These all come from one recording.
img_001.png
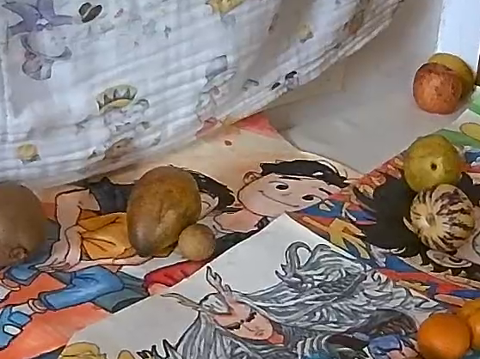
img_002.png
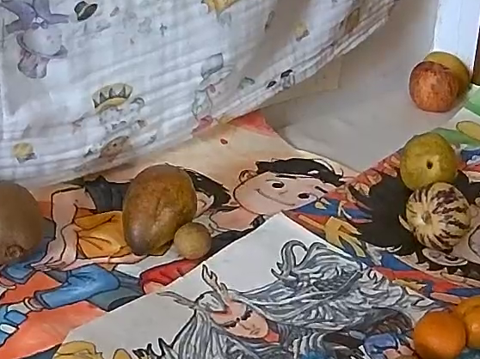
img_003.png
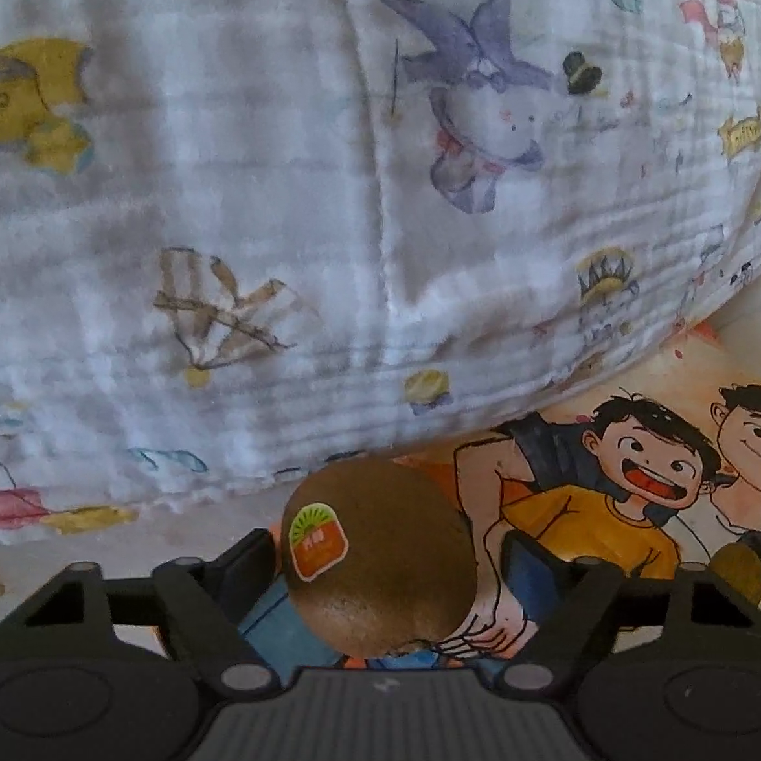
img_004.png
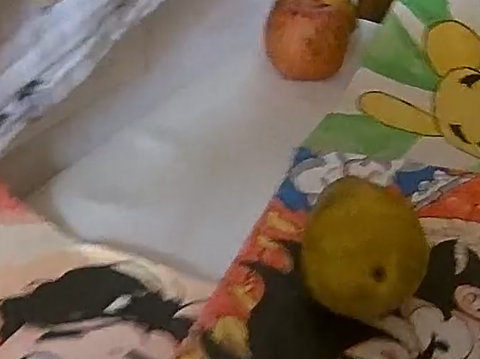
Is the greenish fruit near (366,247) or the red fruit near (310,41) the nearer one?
the greenish fruit
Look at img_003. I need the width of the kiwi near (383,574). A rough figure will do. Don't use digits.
five centimetres
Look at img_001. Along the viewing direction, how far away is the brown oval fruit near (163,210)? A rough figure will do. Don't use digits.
forty-five centimetres
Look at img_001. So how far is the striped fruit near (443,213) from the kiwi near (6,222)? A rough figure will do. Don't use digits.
thirty-two centimetres
